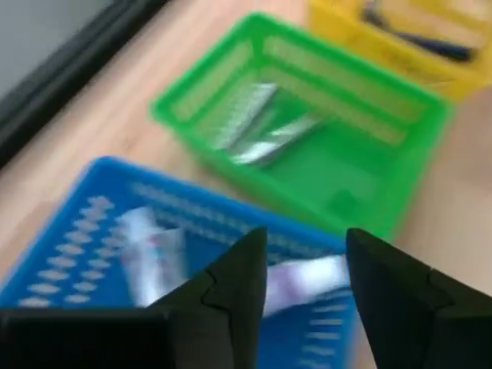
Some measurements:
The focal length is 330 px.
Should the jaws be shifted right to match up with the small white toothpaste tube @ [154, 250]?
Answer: Nope.
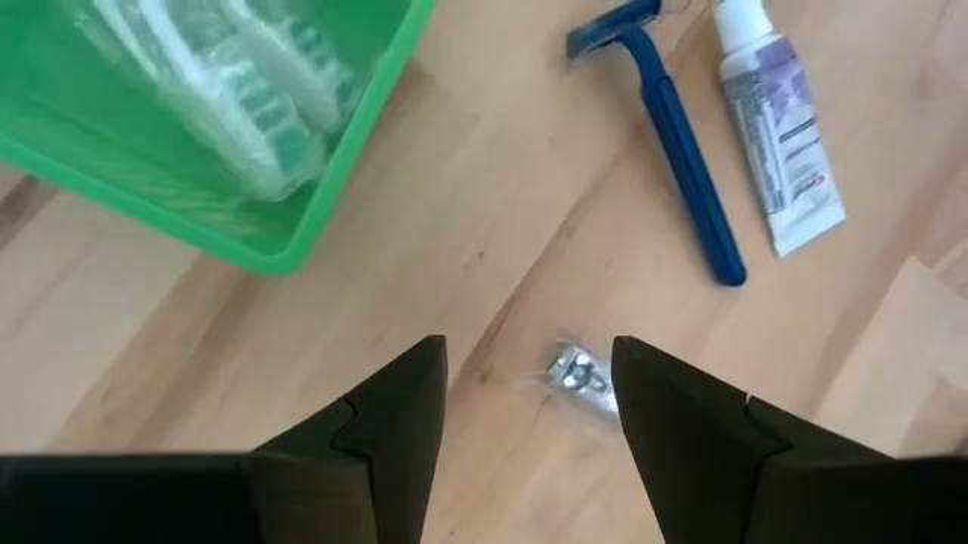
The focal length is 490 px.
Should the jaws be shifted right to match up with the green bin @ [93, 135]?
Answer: Nope.
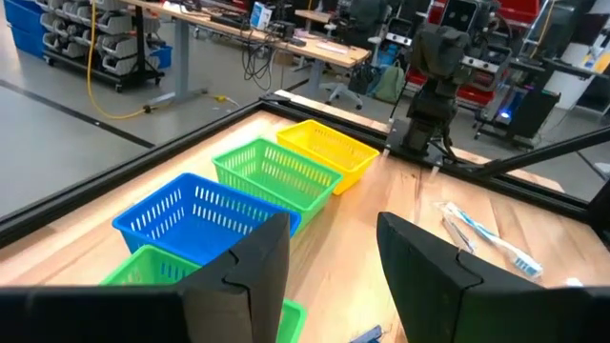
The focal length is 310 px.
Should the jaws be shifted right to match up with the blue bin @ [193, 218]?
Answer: Nope.
